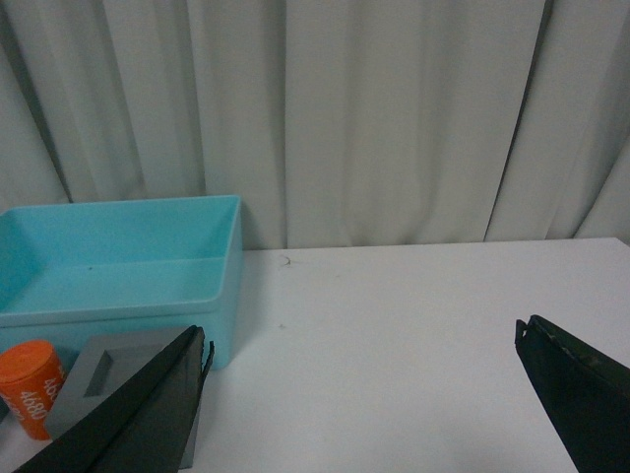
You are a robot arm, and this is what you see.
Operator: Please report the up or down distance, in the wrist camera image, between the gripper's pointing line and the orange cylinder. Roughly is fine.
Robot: 18 cm down.
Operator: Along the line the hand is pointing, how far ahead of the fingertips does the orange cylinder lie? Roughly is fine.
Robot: 15 cm.
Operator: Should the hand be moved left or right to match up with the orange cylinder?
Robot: Left.
